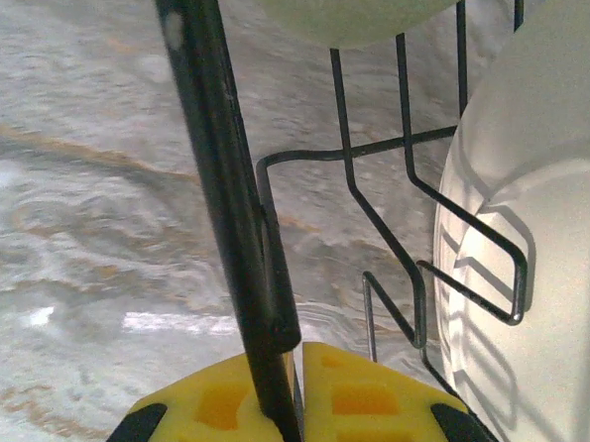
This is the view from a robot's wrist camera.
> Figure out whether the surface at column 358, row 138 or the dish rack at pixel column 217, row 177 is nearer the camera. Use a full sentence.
Out of the dish rack at pixel column 217, row 177 and the surface at column 358, row 138, closest to the camera is the dish rack at pixel column 217, row 177.
